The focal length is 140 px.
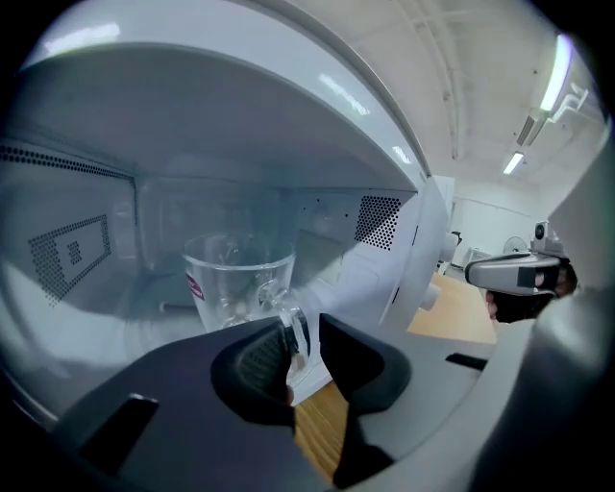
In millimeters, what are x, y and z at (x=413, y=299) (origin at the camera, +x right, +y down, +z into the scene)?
(138, 72, 156)

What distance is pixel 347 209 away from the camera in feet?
0.65

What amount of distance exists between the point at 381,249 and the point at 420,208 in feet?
0.21

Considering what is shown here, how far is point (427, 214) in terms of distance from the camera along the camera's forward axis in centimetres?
13.7

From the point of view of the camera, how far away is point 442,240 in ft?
0.44

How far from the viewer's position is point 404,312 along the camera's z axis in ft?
0.53

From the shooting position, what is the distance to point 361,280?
18.6cm

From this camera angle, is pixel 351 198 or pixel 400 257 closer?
pixel 400 257

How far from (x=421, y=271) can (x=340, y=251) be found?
0.11 m

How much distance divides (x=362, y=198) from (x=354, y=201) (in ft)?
0.04

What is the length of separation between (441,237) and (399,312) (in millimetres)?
109

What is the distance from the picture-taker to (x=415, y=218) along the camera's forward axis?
5.30 inches

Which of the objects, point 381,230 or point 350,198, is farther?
point 350,198

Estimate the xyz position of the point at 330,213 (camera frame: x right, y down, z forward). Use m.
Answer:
(0.037, -0.047, 0.223)

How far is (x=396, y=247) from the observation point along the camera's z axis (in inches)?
5.93

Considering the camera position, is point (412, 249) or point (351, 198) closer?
point (412, 249)

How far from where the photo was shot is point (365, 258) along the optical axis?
7.08 inches
